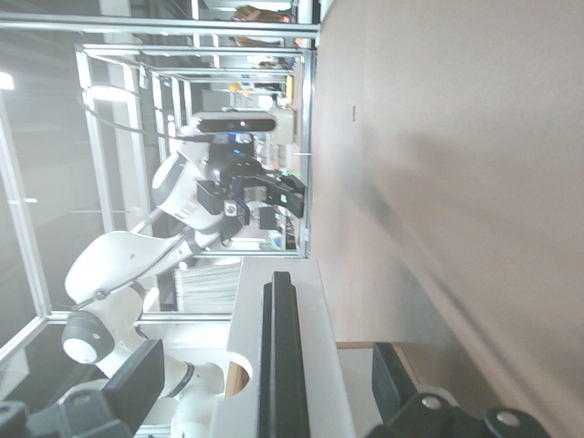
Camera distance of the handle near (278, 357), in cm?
Depth: 19.0 cm.

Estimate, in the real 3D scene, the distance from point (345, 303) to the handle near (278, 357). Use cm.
roughly 60.9 cm

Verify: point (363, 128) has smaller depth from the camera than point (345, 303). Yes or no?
Yes

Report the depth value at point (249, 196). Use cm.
Its depth is about 52.4 cm.

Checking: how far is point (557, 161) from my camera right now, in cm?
About 18.8 cm.

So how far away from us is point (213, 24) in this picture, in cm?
Close to 114.2 cm.

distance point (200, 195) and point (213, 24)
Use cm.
Around 86.9 cm.

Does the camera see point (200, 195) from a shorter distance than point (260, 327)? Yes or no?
No

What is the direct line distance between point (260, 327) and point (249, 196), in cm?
Approximately 30.7 cm.

